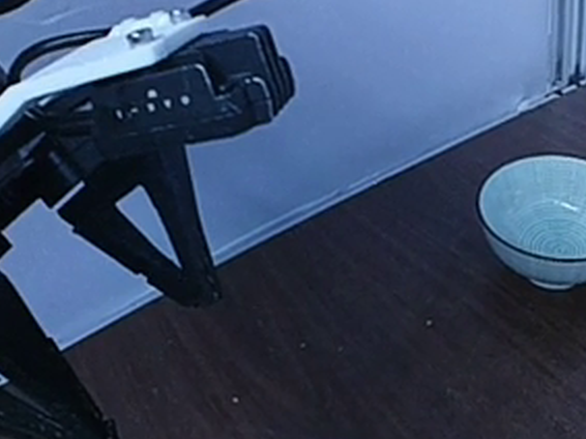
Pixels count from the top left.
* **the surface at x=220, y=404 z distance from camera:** 44.1 centimetres
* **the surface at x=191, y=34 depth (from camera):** 19.0 centimetres
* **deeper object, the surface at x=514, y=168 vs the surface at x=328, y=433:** the surface at x=514, y=168
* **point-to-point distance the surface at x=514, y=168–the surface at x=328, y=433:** 22.7 centimetres
